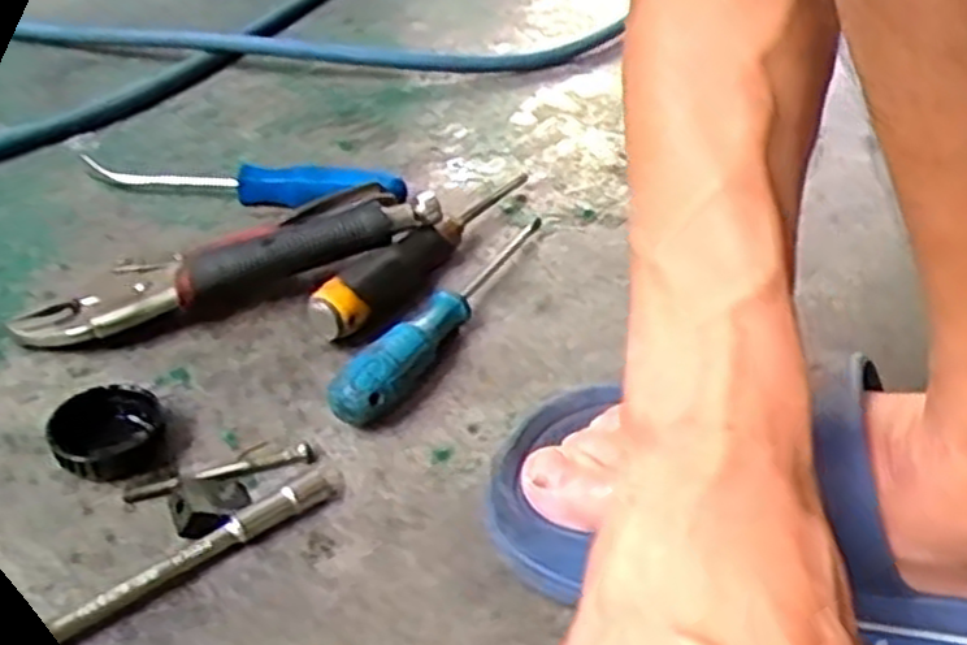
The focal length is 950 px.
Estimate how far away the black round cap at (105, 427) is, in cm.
41.2
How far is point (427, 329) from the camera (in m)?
0.489
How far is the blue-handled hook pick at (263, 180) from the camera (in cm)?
58.4
